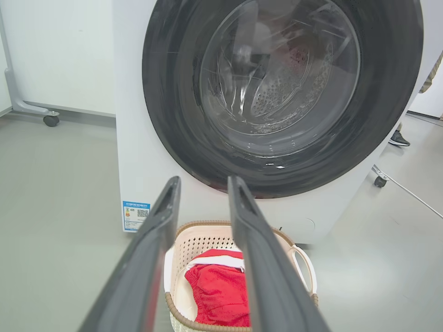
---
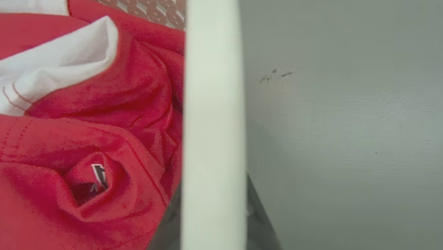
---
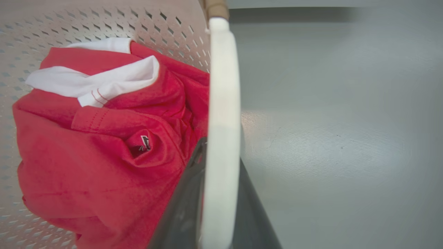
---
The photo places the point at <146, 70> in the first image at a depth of 15.6 inches.
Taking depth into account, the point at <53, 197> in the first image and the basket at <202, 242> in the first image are 22.3 inches apart.
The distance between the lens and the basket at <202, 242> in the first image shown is 22.5 inches.
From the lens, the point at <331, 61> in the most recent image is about 7.5 inches away.
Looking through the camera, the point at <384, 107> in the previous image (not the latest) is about 12.5 inches away.
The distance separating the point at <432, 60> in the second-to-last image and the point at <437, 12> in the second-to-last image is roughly 1.8 inches.
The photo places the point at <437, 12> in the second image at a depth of 12.4 inches.
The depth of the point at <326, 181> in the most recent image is 7.0 inches.
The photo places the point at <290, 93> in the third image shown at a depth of 7.8 inches.
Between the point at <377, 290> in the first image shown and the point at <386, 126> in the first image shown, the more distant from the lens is the point at <377, 290> in the first image shown.
